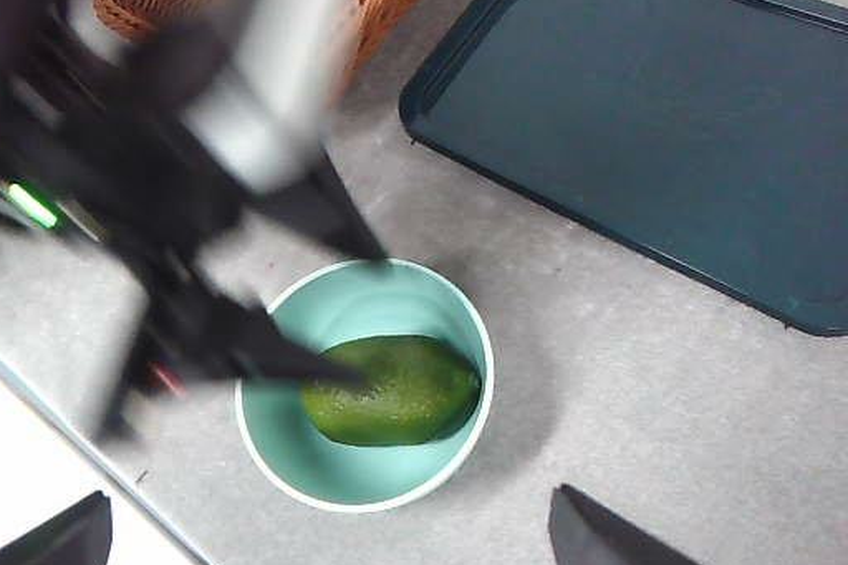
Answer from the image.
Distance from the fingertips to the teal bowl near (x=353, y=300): 26 centimetres.
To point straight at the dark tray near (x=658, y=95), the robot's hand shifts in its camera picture up.
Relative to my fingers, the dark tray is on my right.
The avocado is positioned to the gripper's right.
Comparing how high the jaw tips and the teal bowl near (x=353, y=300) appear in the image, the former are lower.
